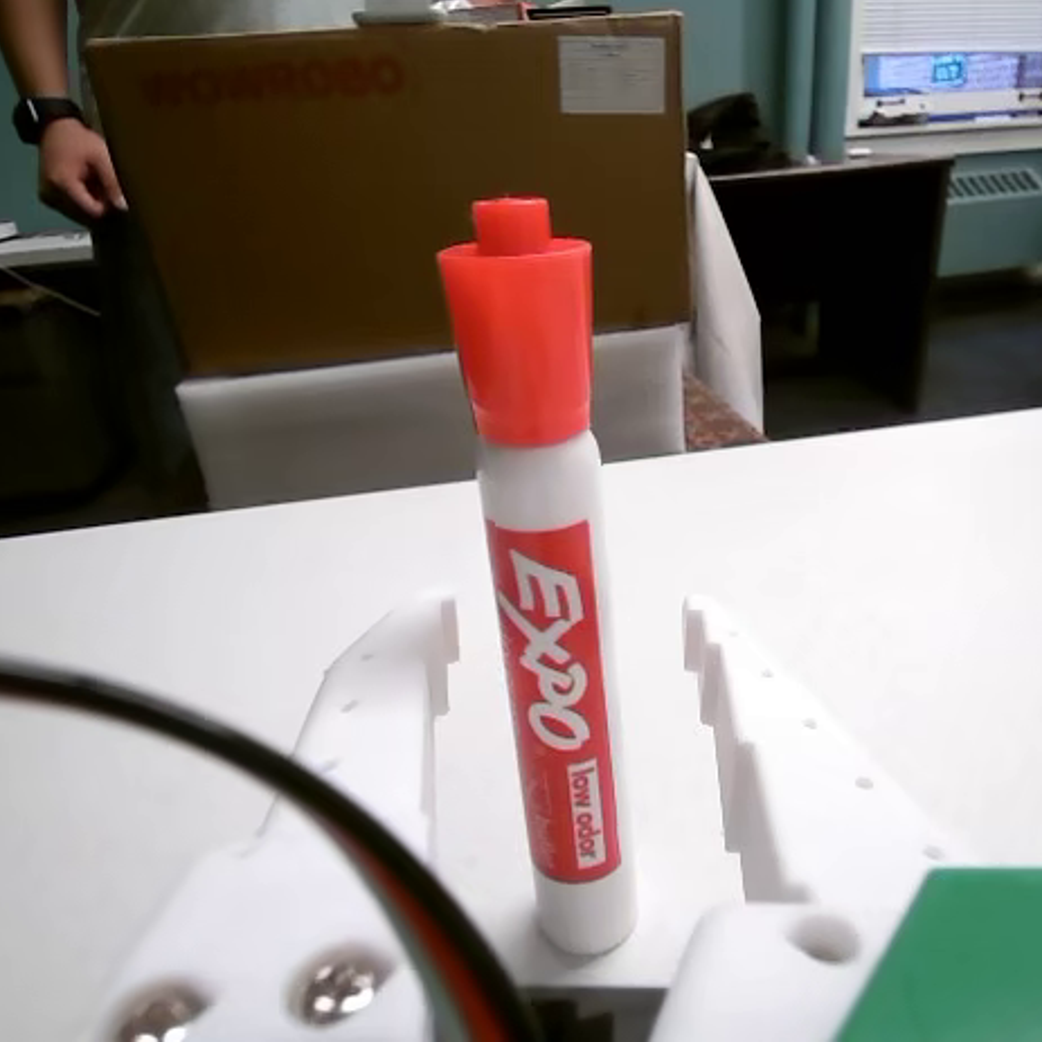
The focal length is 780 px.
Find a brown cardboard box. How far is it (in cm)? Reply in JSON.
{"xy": [302, 169], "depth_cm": 53.3}
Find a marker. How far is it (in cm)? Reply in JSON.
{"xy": [516, 286], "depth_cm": 8.0}
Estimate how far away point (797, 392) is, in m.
2.633
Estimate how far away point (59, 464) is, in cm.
214.7
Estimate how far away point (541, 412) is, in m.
0.088
